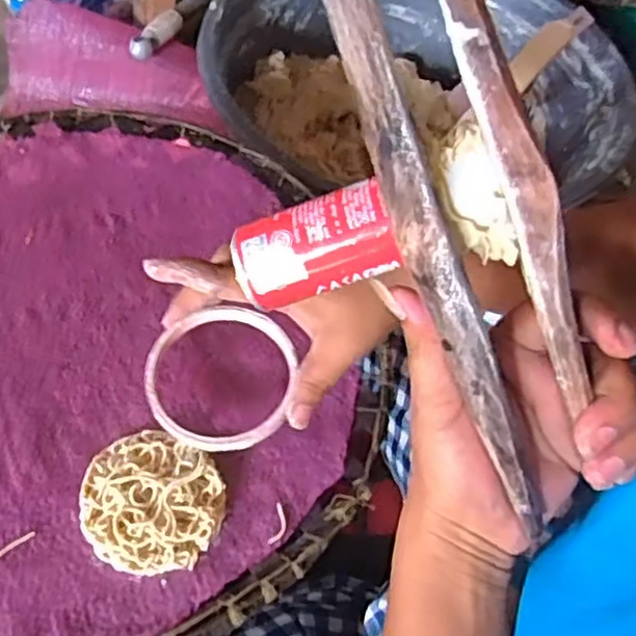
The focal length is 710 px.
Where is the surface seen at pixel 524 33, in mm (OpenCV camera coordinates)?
(227, -316, 818)

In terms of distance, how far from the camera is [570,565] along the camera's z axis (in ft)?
0.98

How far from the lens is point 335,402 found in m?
0.43

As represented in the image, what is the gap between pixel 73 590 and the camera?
0.35 m

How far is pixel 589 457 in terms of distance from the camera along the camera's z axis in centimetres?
27.8

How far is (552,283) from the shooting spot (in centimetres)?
24.6

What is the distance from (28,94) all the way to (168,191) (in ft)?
1.43

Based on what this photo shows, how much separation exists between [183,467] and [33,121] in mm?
308

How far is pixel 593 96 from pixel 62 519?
0.65 meters

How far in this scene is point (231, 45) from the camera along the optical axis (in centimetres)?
77.2

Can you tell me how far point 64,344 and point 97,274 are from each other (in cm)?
5.7

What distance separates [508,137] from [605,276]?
0.631 feet

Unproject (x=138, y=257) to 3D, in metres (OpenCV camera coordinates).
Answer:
(-0.124, -0.042, 0.477)

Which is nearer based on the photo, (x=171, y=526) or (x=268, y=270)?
(x=268, y=270)

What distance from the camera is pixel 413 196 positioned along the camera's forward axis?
224mm

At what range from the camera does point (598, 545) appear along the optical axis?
0.968ft

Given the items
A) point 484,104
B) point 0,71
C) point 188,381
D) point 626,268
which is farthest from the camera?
point 0,71

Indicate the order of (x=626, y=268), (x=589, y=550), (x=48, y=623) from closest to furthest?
(x=589, y=550) < (x=48, y=623) < (x=626, y=268)

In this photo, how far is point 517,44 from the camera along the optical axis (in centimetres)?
83.3

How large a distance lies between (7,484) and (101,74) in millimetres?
610

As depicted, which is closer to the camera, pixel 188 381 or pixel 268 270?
pixel 268 270

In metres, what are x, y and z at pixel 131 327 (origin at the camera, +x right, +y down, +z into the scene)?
(-0.120, 0.006, 0.443)

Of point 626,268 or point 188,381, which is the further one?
point 188,381
